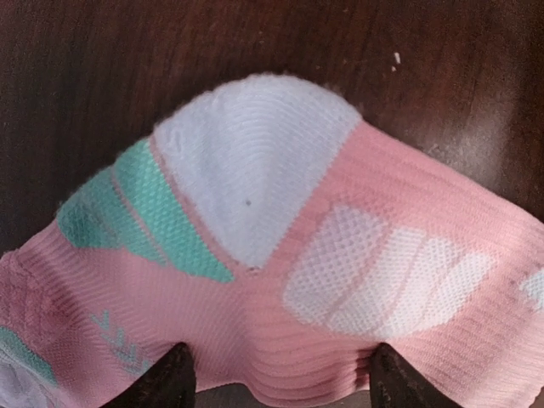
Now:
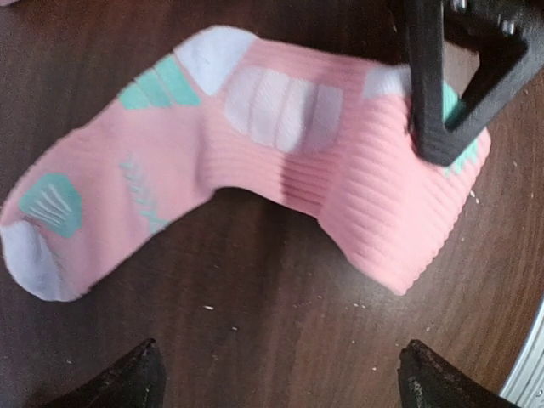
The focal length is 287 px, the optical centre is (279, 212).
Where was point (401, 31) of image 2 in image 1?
moved
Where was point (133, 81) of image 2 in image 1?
[214, 86]
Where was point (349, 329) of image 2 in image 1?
out of view
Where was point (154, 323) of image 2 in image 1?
out of view
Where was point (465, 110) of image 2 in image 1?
moved
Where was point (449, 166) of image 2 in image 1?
moved
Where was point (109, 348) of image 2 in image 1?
out of view
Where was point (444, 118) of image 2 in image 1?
out of view
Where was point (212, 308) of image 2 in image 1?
out of view
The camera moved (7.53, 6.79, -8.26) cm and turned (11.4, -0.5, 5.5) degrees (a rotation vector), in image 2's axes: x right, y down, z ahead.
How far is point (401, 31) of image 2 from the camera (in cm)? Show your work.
In image 1: it moved, so can't triangulate
Depth by eye ~ 11.6 cm
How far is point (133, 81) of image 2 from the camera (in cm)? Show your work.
In image 1: (214, 86)
Lens distortion: too large to triangulate
Depth by eye ~ 15.5 cm
